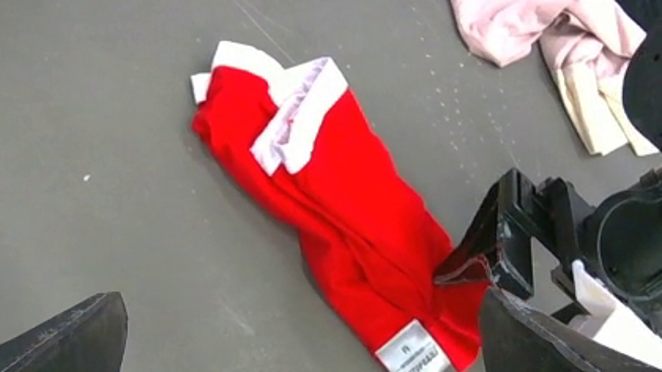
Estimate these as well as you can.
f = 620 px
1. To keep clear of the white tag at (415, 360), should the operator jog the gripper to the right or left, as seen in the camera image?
left
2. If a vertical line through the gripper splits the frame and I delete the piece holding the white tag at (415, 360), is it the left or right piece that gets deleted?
right
